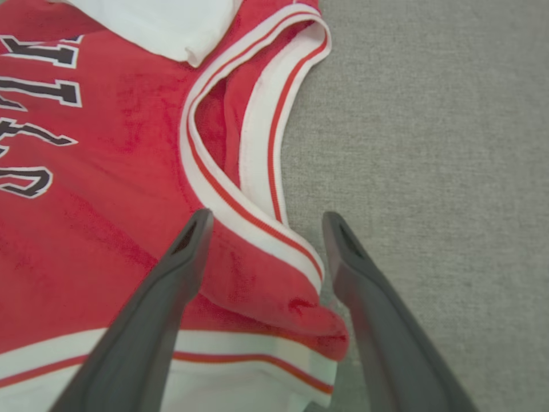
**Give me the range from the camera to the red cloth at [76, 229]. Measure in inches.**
Roughly 5.1 in.

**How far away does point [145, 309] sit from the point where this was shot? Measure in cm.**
6.7 cm, roughly.

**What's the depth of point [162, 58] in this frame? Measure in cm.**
Its depth is about 14.6 cm.

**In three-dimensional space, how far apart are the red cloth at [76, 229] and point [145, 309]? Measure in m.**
The distance is about 0.091 m.

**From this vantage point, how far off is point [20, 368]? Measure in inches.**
Looks like 4.4 in.

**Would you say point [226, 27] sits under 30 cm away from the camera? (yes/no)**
Yes

